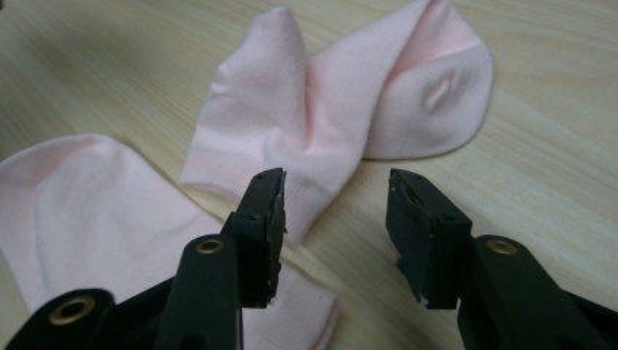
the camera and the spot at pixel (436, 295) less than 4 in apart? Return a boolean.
true

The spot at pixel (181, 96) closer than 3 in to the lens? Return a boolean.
false

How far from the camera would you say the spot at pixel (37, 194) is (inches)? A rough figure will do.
6 in

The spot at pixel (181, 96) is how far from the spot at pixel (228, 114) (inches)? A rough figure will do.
2 in

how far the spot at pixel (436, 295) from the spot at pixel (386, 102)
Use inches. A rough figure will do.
3 in

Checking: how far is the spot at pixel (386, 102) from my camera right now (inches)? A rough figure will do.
5 in

